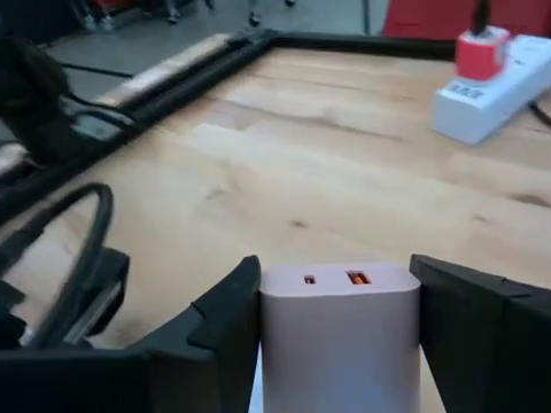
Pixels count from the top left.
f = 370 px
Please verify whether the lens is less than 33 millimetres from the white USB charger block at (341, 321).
no
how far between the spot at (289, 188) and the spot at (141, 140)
22.7 centimetres
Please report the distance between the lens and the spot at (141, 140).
45.9 centimetres
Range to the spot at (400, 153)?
33.7 centimetres
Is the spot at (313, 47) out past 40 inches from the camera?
no
